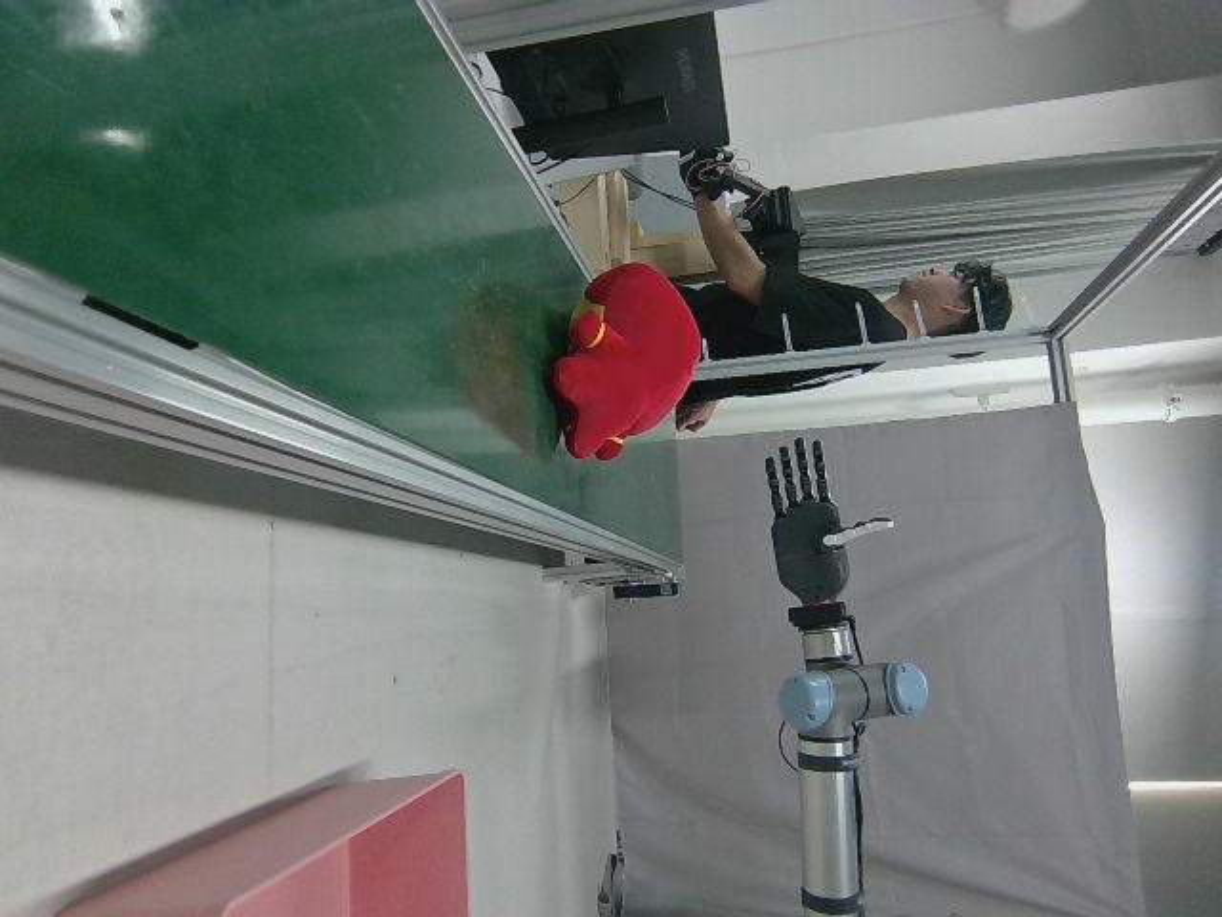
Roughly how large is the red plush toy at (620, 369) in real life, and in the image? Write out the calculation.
Actual span ≈ 17.3 cm
Edge pixels: (577, 457), (666, 279)
Apparent span = √((666 - 577)² + (457 - 279)²) = 199 px
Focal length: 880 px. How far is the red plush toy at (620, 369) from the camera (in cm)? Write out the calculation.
Distance = focal length × actual span / apparent span = 880 × 17.3 / 199 = 76.5 cm
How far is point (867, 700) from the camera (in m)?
1.240
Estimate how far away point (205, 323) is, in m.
0.273
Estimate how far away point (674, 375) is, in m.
0.770
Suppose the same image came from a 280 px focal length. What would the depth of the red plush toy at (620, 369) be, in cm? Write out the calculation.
Distance = focal length × actual span / apparent span = 280 × 17.3 / 199 = 24.3 cm
